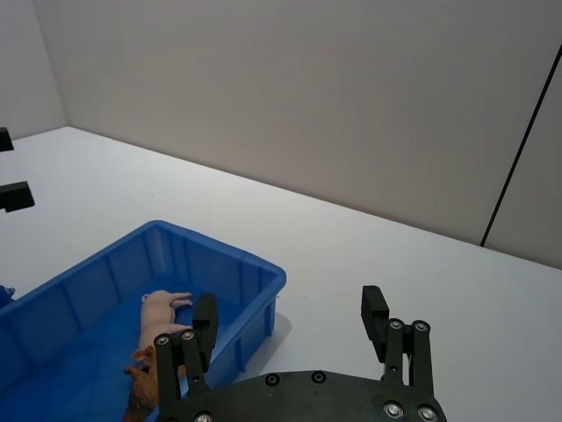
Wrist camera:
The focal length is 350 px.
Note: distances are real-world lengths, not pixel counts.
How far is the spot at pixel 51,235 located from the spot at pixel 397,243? Straight line: 495 millimetres.
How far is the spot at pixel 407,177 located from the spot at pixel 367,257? Straight line: 139 millimetres.
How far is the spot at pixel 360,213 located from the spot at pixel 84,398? Straight line: 427 millimetres.
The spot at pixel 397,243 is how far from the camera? 490 millimetres.
